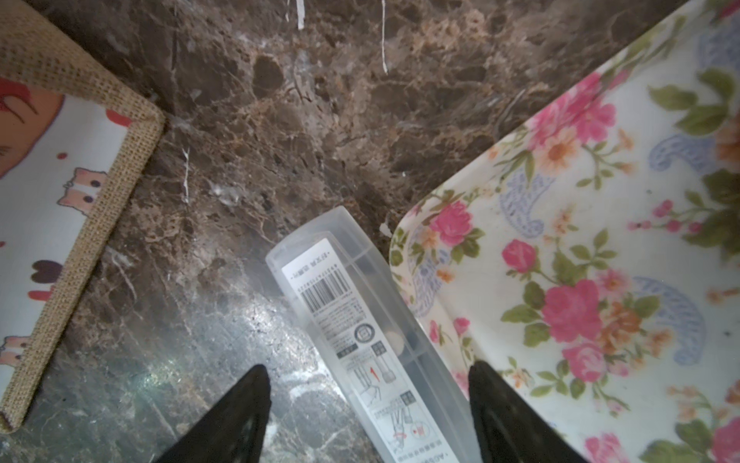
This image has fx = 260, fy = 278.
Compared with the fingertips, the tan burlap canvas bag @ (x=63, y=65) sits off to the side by 12 centimetres left.
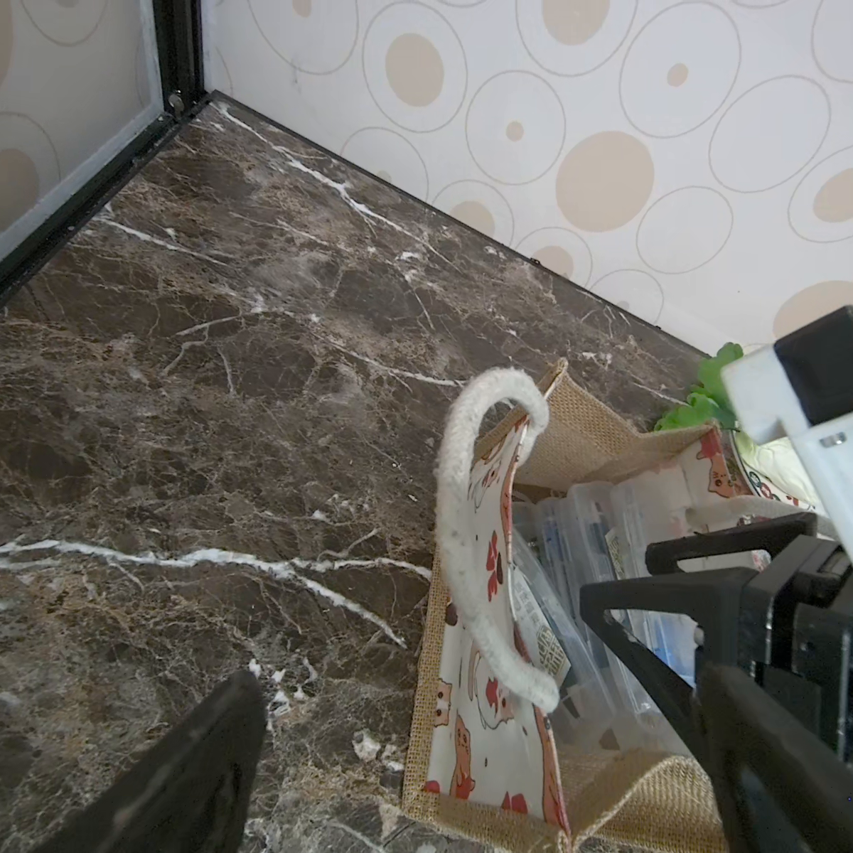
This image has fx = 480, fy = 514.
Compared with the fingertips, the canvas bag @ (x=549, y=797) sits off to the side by 3 centimetres right.
